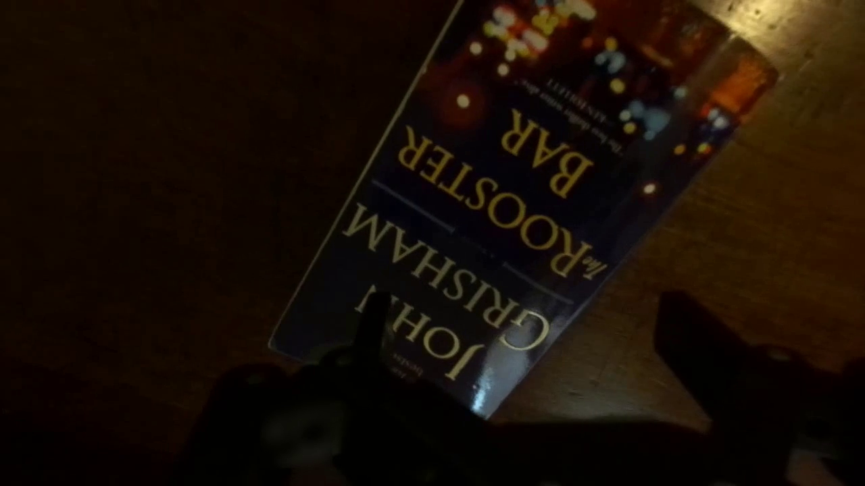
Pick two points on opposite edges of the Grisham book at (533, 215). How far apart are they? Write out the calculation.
Physical span ≈ 10.5 cm
Edge pixels: (399, 109), (610, 275)
Span in pixels = √((610 − 399)² + (275 − 109)²) = 268 px
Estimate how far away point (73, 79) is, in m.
0.209
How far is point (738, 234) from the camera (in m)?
0.214
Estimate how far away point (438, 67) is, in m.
0.172
